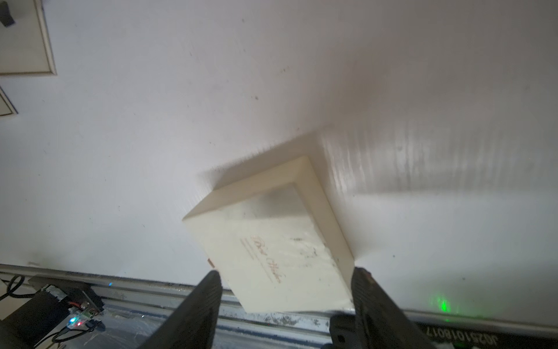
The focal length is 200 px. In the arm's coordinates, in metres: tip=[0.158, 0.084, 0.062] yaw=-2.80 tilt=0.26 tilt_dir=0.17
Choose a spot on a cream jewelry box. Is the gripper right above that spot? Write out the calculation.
Cream jewelry box: at (265, 230)
Going straight down, the gripper lands at: (292, 244)
Error right in the picture ≈ -0.017 m
Error up in the picture ≈ 0.007 m
Picture right, in the arm's axes = (cos(yaw), sin(yaw)) = (cos(-2.80), sin(-2.80)) = (-0.942, -0.335)
Picture up, in the arm's axes = (-sin(yaw), cos(yaw)) = (0.335, -0.942)
Move = error right × picture right + error up × picture up = -0.017 × (-0.942, -0.335) + 0.007 × (0.335, -0.942) = (0.018, -0.001) m
Target = tip + move = (0.158, 0.084) + (0.018, -0.001) = (0.176, 0.083) m
Distance to move = √(0.018² + (-0.001)²) = 0.018 m
Lined up (within 0.02 m)? 0.018 < 0.02, so yes
